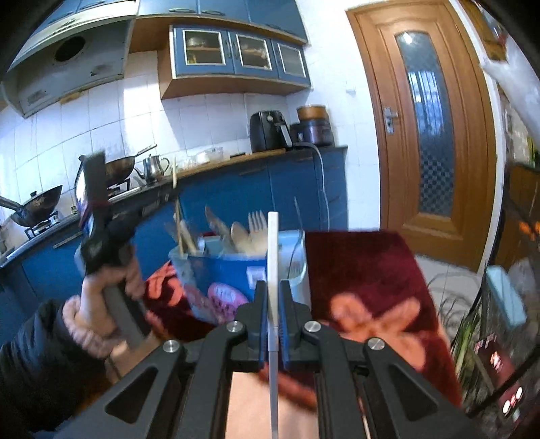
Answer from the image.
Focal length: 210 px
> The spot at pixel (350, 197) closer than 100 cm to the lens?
nope
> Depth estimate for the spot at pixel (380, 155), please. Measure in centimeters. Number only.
123
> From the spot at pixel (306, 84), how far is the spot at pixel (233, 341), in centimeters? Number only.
176
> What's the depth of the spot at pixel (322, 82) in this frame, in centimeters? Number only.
127
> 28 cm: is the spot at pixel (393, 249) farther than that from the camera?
yep
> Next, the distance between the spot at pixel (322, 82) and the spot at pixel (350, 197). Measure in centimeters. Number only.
97
